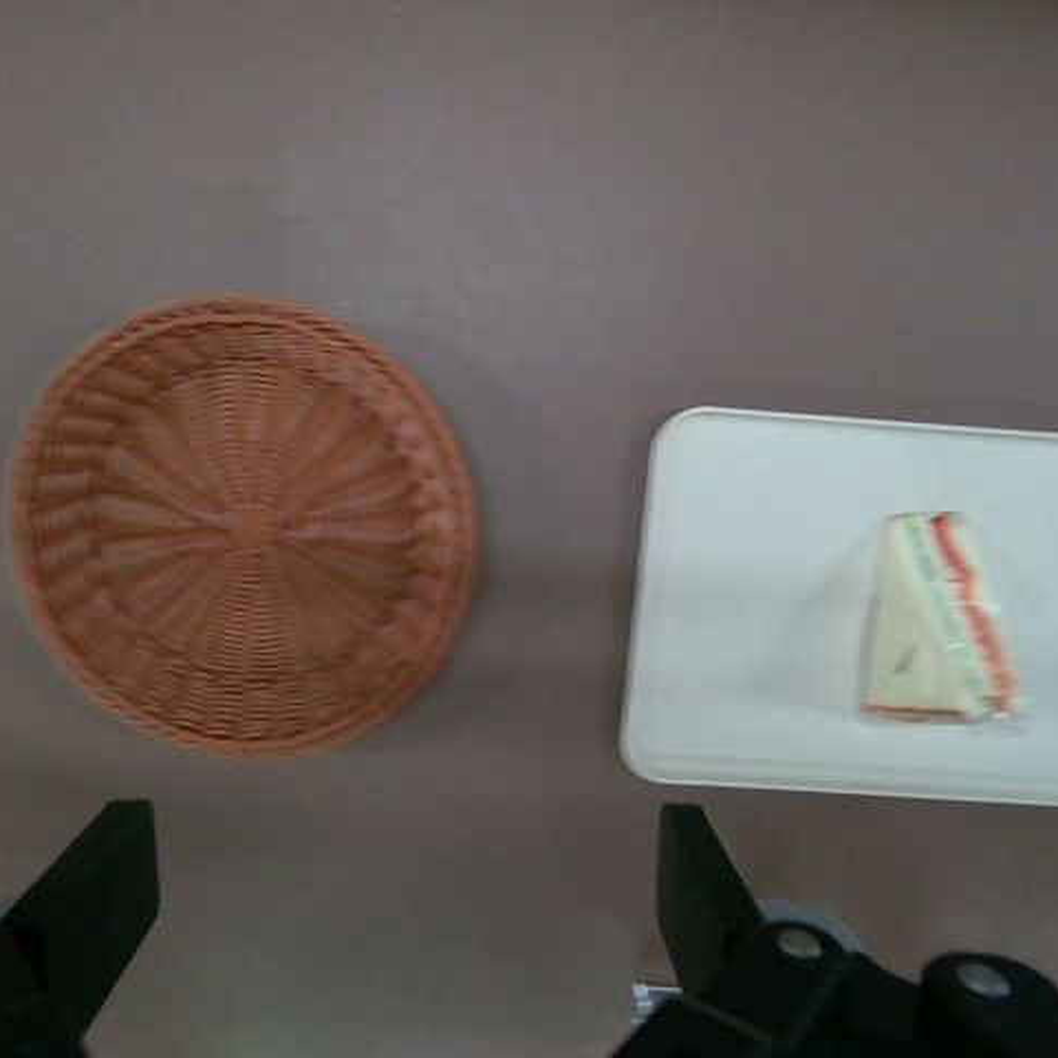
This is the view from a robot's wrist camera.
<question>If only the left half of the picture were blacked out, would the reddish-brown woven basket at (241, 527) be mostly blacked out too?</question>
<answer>yes</answer>
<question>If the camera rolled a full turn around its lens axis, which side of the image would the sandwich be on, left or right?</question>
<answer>right</answer>
